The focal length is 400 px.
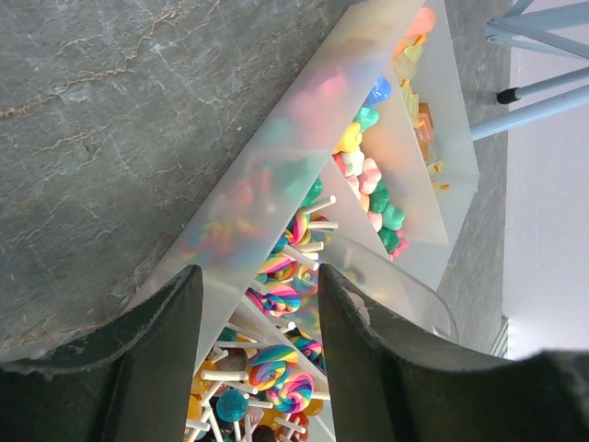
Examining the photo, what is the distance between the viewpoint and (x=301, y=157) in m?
0.183

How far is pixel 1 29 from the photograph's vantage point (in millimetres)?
121

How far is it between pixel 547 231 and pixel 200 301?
2.308 feet

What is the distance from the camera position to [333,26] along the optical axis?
10.12 inches

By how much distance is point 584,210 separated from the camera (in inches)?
25.07

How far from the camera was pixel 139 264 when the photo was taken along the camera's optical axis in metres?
0.171

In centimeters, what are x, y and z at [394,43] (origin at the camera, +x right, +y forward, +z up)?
(5.2, 21.1, 9.3)

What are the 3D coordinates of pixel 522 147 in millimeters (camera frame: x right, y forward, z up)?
(354, 647, 114)

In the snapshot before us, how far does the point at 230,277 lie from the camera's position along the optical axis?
15.4 cm

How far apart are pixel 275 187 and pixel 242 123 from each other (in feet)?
0.167

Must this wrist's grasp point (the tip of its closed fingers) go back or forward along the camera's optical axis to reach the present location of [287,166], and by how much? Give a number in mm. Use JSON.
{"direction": "forward", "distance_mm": 35}

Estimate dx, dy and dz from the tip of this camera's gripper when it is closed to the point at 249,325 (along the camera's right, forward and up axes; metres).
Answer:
(-0.005, 0.014, -0.024)

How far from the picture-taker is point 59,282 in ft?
0.476

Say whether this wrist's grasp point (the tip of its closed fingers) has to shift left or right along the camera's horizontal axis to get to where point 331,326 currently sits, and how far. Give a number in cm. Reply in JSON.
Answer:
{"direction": "right", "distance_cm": 2.4}

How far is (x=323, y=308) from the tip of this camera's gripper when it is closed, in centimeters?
3.0

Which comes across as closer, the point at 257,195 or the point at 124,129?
the point at 124,129

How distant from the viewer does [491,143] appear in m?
0.564

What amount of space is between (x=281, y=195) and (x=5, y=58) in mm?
110

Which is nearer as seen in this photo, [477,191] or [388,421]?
[388,421]

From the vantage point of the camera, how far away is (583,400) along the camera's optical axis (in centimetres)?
3.3

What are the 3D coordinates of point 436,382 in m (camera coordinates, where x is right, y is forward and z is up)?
(0.017, 0.048, -0.019)

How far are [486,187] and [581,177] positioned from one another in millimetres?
171

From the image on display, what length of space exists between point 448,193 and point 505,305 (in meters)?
0.541

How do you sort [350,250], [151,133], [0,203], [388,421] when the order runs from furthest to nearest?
[350,250], [151,133], [0,203], [388,421]

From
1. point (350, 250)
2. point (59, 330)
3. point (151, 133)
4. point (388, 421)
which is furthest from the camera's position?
point (350, 250)

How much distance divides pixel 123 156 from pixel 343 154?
13.8 centimetres

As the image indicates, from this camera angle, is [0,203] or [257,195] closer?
[0,203]
